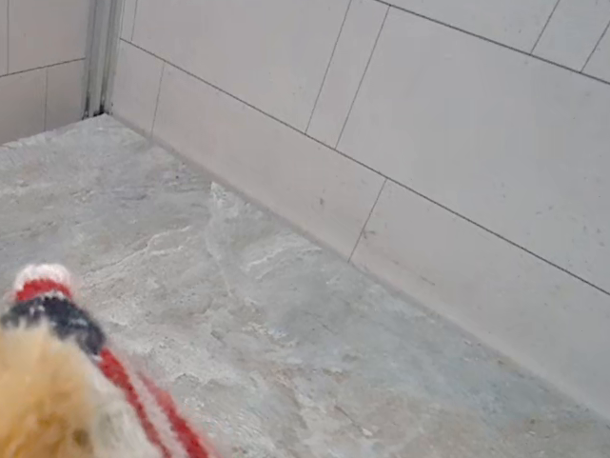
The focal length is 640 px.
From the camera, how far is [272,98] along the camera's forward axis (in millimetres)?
769

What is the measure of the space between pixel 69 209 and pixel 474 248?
0.38 meters

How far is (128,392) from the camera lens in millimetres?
97

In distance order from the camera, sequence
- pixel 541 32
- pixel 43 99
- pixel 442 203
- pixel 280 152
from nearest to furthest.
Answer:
pixel 541 32
pixel 442 203
pixel 280 152
pixel 43 99

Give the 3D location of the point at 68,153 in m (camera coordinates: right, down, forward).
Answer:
(-0.267, -0.091, 0.754)

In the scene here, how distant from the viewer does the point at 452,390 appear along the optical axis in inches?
23.54

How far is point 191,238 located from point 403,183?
0.20m

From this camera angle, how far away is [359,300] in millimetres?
669

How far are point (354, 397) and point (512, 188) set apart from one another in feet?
0.71

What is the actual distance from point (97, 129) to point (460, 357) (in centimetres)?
48.0

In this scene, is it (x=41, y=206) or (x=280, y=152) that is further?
(x=280, y=152)

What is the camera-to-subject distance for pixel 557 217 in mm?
649

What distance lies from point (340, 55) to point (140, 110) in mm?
278

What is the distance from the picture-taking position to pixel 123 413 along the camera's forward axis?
91 mm

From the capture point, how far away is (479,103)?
666mm

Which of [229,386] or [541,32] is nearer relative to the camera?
[229,386]

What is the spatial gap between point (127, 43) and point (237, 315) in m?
0.43

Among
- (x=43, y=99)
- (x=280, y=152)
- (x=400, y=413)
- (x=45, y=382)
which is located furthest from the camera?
(x=43, y=99)

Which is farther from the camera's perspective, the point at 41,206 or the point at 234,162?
the point at 234,162

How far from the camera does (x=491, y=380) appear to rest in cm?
62.5

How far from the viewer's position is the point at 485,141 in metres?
0.67

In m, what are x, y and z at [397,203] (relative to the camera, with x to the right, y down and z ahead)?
(0.077, -0.017, 0.716)

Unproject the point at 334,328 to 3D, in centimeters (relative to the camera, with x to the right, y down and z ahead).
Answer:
(2.5, 8.3, 62.4)
